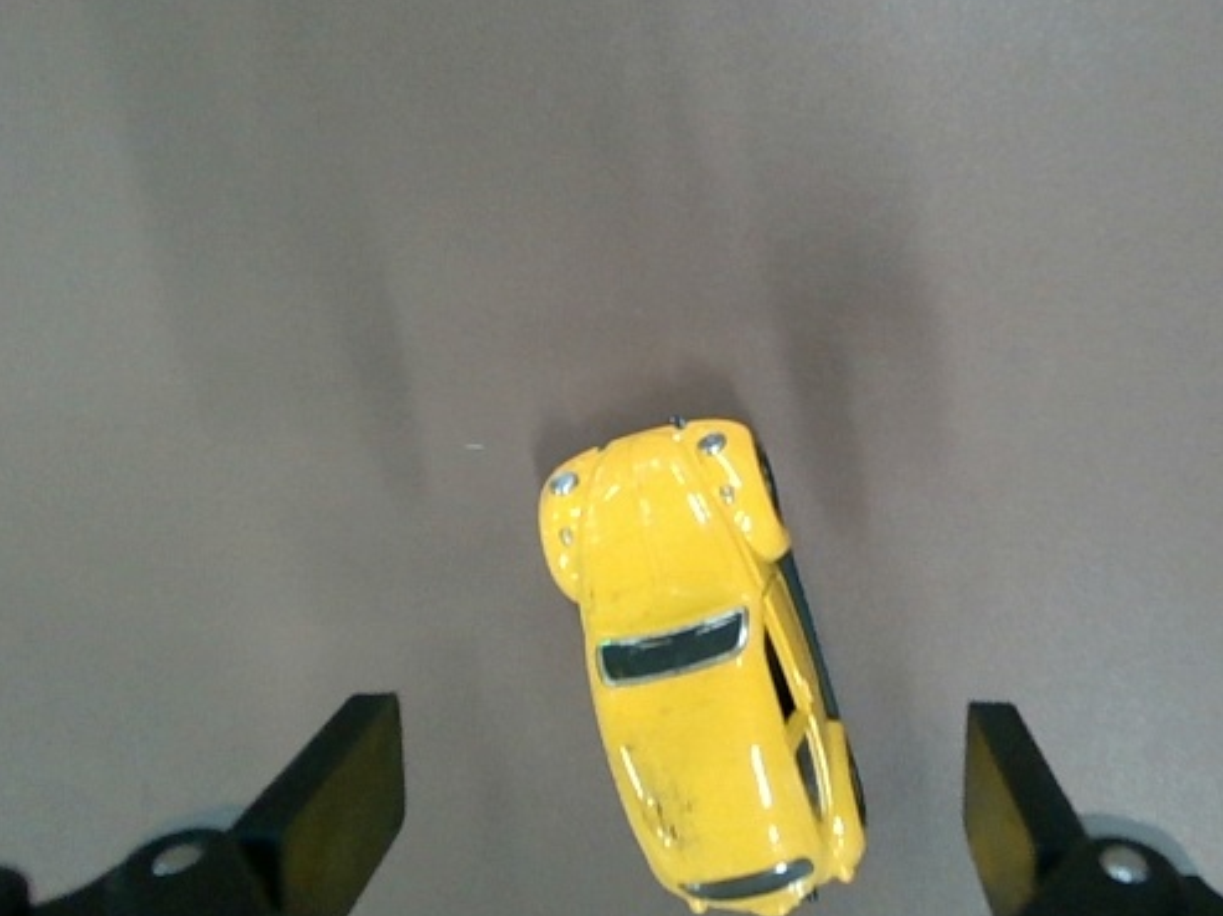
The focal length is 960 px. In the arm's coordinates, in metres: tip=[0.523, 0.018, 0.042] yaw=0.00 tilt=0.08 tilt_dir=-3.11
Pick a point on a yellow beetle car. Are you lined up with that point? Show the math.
Yellow beetle car: at (663, 534)
Going straight down, the gripper lands at: (702, 683)
Error right in the picture ≈ -0.008 m
Error up in the picture ≈ 0.026 m
Picture right, in the arm's axes = (cos(yaw), sin(yaw)) = (cos(0.00), sin(0.00)) = (1.000, 0.000)
Picture up, in the arm's axes = (-sin(yaw), cos(yaw)) = (0.000, 1.000)
Move = error right * picture right + error up * picture up = -0.008 * (1.000, 0.000) + 0.026 * (0.000, 1.000) = (-0.008, 0.026) m
Goal = tip + move = (0.523, 0.018) + (-0.008, 0.026) = (0.515, 0.044) m
Length of the move = sqrt((-0.008)^2 + 0.026^2) = 0.027 m
Lined up (within 0.02 m)? 0.027 >= 0.02, so no
